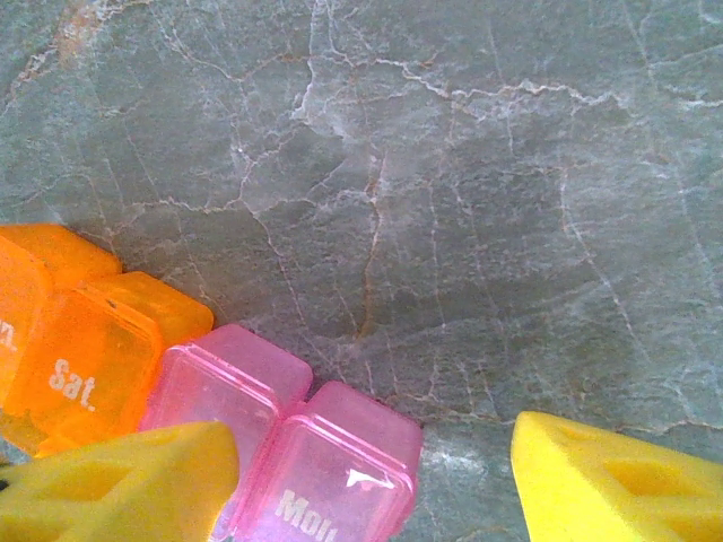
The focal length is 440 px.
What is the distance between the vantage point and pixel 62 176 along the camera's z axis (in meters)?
0.116

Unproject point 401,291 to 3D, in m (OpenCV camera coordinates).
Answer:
(0.008, 0.005, 0.099)

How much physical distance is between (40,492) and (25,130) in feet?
0.324

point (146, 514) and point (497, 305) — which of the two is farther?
point (497, 305)

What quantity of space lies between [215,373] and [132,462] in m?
0.023

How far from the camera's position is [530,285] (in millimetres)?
92

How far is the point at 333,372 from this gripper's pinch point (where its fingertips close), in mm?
18

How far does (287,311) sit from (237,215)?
0.026m

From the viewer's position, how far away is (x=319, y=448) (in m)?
0.086

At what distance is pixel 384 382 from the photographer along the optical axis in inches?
4.07

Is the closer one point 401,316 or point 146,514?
point 146,514

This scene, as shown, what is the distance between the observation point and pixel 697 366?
8.7 cm

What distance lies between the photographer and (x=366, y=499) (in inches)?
3.38

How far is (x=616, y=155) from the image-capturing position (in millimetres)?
84

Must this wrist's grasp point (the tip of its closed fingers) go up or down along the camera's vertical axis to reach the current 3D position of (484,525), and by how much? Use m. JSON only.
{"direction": "down", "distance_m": 0.026}

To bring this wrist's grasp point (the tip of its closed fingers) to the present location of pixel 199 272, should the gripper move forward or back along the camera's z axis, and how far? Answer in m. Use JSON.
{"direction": "forward", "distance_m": 0.018}

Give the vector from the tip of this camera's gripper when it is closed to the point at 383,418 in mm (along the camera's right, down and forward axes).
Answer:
(4, -2, 5)

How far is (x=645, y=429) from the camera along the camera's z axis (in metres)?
0.091

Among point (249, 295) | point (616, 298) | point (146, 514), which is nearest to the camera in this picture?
point (146, 514)

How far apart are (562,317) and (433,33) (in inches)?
2.51

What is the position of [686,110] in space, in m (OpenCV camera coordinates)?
(0.059, -0.029, 0.080)

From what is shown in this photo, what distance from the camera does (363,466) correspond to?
0.280 ft

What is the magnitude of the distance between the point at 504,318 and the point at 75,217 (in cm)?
11.3

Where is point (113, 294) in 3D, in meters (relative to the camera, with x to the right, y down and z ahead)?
(-0.056, 0.006, 0.097)

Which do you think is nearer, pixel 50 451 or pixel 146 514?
pixel 146 514

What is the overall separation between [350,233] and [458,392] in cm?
4.3

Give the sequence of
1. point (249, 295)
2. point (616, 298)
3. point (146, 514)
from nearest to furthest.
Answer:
point (146, 514) < point (616, 298) < point (249, 295)
